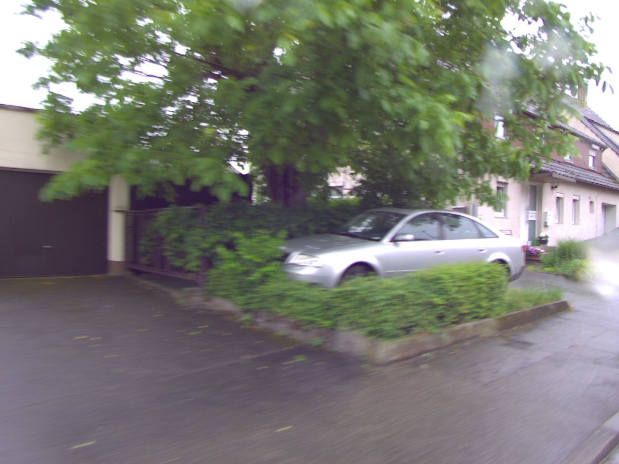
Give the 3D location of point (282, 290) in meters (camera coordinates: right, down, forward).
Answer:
(-0.34, 0.71, 5.94)

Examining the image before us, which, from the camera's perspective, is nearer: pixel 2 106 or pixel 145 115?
pixel 145 115

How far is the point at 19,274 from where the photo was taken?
971 centimetres

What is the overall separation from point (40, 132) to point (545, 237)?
15.0 metres

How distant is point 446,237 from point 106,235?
749 centimetres

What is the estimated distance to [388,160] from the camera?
25.0ft

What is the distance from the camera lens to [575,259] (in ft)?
38.0

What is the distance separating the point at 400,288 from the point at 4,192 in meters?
8.58

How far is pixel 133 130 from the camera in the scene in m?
6.71

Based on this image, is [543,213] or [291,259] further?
[543,213]

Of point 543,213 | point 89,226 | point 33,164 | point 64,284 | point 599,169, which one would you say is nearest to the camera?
point 64,284

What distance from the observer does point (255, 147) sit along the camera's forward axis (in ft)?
28.2

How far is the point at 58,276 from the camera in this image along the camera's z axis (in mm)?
10029

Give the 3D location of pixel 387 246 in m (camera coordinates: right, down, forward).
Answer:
(1.11, 0.20, 6.69)

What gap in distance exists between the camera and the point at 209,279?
24.5 ft

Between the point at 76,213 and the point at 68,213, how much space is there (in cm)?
14

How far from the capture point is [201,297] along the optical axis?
24.0 feet

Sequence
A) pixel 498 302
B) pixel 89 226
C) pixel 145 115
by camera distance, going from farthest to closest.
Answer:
pixel 89 226, pixel 145 115, pixel 498 302

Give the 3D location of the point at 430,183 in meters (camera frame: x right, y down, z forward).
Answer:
(2.01, -0.78, 7.84)

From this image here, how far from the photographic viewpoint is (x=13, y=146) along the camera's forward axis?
9436 mm

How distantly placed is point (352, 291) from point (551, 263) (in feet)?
30.9

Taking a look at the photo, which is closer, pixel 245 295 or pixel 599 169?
pixel 245 295

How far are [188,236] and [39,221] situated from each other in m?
4.48
